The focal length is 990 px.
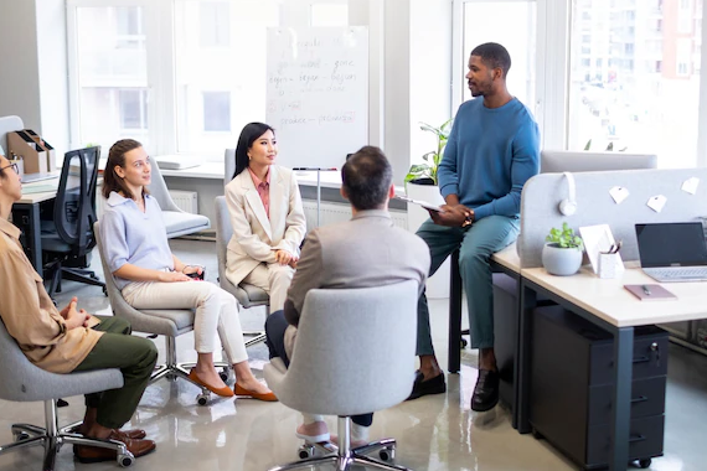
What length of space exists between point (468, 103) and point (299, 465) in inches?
71.6

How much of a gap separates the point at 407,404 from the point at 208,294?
3.13ft

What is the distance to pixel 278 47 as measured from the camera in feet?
18.8

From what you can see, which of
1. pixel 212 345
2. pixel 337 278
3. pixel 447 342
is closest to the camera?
pixel 337 278

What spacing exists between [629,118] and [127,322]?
11.1 feet

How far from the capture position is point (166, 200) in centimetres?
581

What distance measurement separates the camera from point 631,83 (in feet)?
18.9

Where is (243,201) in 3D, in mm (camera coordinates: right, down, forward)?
(-486, -151, 4382)

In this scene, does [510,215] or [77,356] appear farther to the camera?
[510,215]

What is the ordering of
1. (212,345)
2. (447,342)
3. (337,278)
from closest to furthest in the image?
(337,278), (212,345), (447,342)

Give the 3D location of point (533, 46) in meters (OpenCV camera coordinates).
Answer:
(1.11, -1.16, 6.05)

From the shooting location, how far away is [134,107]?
24.9 ft

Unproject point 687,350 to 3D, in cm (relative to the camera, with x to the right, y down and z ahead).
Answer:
(160, 55, 474)

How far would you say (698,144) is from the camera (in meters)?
5.49

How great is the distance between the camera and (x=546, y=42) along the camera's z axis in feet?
19.6

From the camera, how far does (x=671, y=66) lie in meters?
5.58

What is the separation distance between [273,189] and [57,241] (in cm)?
173

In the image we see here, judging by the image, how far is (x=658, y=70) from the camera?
5.64 m

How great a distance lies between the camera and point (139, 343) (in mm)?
3446

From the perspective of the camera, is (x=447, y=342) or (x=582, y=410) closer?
(x=582, y=410)

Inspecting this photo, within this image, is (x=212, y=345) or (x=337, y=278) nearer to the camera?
(x=337, y=278)

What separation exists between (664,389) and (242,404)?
1716mm

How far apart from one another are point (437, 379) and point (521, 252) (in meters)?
0.84
